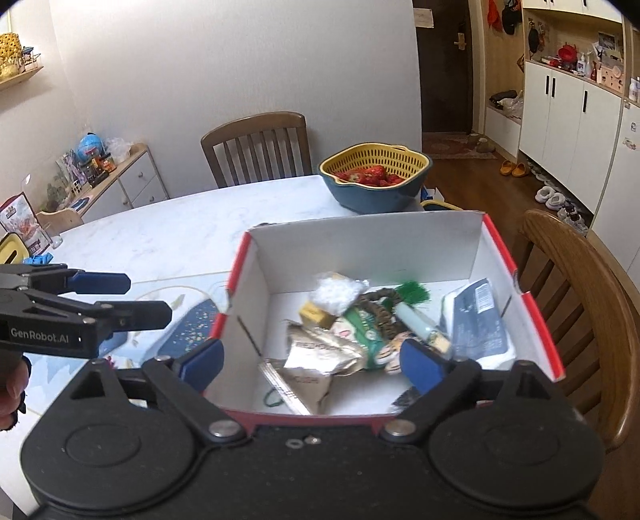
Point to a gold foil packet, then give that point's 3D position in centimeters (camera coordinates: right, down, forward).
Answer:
(316,360), at (0.2, 8.1, 26.7)

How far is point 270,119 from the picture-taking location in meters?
1.10

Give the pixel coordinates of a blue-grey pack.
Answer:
(476, 320)

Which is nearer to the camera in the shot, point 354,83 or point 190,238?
point 190,238

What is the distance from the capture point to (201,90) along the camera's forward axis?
1.05 meters

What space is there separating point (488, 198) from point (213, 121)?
179.8 cm

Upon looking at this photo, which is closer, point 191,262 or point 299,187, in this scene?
point 191,262

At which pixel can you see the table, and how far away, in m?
[173,230], 0.589 m

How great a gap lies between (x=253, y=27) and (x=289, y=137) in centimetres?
52.4

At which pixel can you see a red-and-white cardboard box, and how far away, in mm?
(360,248), 348 mm

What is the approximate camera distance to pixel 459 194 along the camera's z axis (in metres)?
1.87

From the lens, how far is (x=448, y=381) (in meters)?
0.07

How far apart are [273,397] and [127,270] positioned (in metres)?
0.43

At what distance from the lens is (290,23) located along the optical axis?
87.3 cm

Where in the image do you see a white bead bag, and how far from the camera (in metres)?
(336, 294), 0.322 metres

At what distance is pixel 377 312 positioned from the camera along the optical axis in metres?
0.30

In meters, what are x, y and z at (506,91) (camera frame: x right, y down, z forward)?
(1.852, -1.745, 2.021)

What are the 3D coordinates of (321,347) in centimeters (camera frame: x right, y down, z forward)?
(0.6, 7.0, 27.5)

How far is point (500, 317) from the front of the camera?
0.798ft

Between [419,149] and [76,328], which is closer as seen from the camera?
[76,328]

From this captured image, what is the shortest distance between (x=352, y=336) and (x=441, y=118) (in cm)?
302.4

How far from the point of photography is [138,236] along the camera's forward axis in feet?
1.98

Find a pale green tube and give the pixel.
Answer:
[420, 328]
